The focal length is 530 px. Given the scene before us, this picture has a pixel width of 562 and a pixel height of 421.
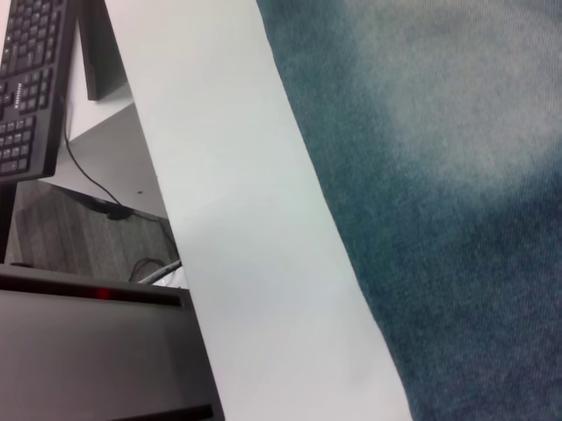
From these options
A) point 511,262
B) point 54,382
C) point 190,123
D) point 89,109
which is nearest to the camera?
point 511,262

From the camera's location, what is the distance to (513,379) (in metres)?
0.198

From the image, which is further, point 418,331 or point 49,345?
point 49,345

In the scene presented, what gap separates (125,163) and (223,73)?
1.728ft

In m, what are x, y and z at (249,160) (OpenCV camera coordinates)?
(-0.020, -0.028, 0.282)

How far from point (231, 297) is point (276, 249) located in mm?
35

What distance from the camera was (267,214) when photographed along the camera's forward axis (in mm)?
269

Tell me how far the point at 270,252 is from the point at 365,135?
73 millimetres

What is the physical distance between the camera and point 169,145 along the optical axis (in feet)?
1.028

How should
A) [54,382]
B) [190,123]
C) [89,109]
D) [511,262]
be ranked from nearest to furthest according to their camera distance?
[511,262] → [190,123] → [54,382] → [89,109]

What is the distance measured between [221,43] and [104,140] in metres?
0.467

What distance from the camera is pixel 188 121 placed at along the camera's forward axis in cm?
30.9

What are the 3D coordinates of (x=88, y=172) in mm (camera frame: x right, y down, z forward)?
(-290, -58, 783)

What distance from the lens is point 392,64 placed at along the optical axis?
0.247 metres

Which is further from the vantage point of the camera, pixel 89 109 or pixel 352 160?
pixel 89 109

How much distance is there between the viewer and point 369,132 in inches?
9.66

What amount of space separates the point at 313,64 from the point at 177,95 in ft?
0.308

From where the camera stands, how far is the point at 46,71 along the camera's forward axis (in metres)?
0.735

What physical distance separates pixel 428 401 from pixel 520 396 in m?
0.034

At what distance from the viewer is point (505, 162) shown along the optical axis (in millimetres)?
214

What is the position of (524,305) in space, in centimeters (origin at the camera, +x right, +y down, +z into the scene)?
(8.9, 3.5, 20.1)

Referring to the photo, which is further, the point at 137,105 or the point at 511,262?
the point at 137,105

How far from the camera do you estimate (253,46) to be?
11.68 inches
